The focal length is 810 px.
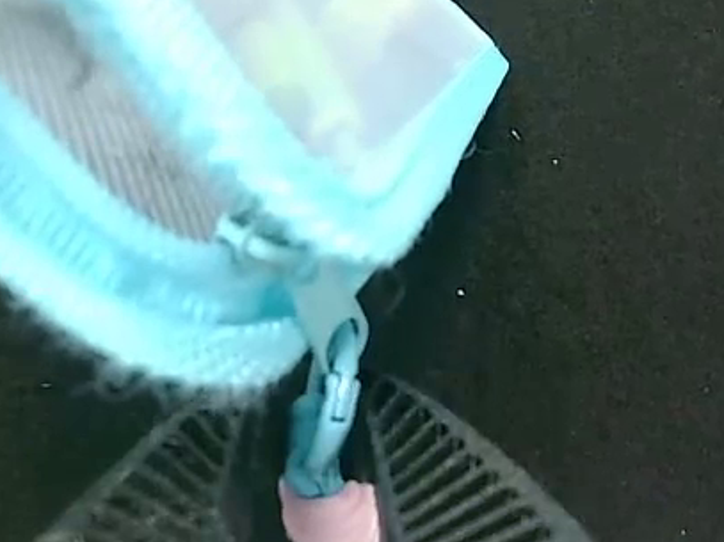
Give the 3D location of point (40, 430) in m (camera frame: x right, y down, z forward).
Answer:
(-0.073, 0.036, 0.185)

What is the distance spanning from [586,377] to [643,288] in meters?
0.037

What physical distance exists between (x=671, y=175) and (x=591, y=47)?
0.053 m

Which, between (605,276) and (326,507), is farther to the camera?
(605,276)

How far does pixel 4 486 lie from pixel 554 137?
183mm

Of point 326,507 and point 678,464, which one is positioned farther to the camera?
point 678,464

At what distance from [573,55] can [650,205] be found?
59mm

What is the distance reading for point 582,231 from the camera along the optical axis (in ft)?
0.800

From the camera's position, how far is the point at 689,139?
0.269 m

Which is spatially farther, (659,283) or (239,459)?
(659,283)

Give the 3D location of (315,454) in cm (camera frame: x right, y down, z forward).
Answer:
(-0.7, 2.8, 12.2)

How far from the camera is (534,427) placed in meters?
0.212

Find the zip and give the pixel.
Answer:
(25,219)

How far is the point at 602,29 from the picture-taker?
0.930 feet

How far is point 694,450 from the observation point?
0.220 metres

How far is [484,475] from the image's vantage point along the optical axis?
107 mm

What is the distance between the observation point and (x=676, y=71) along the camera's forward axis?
0.282m

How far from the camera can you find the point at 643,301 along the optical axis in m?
0.238
